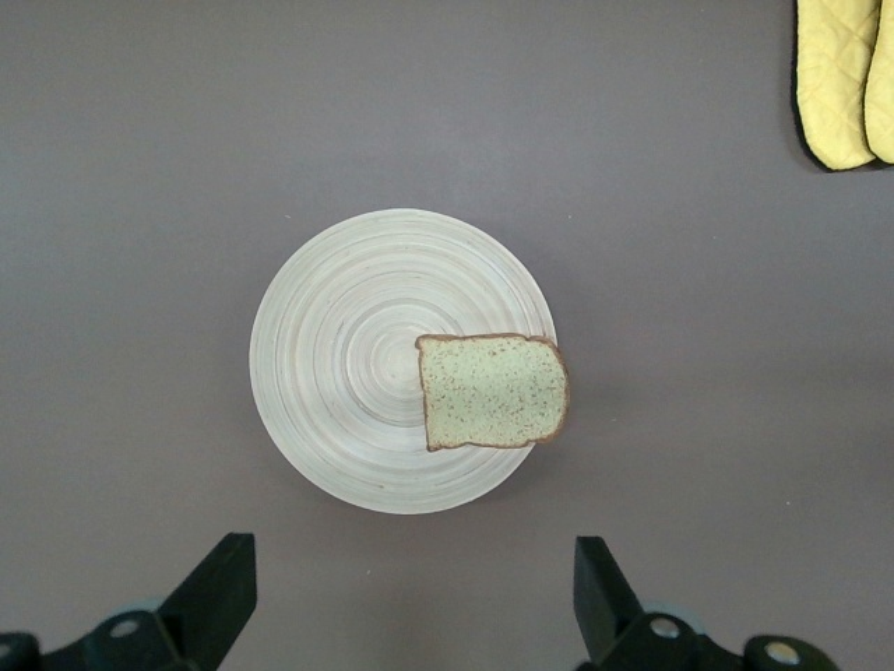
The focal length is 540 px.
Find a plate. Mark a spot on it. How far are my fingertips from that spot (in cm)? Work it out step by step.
Where the fingertips would meet: pixel (417, 546), depth ~ 16.4 cm
Plate: pixel (386, 278), depth ~ 53.5 cm
Forward = object depth - fingertip depth = 53.5 - 16.4 = 37.1 cm
Right of the fingertips ~ -5.4 cm
Down from the fingertips ~ -12.4 cm
Total distance = sqrt(forward**2 + right**2 + down**2) = sqrt(37.1**2 + (-5.4)**2 + (-12.4)**2) = 39.5 cm
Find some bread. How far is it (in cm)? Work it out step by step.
Position in the image: (495, 390)
Edges: (423, 393), (569, 386)
Size in pixels = sqrt((569 - 423)**2 + (393 - 386)**2) = 146 px
Physical size ~ 14.2 cm
Depth = focal length * physical size / size in pixels = 540 * 14.2 / 146 = 52.5 cm
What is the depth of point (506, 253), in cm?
51.1
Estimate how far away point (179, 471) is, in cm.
58.0
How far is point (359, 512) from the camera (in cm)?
58.7
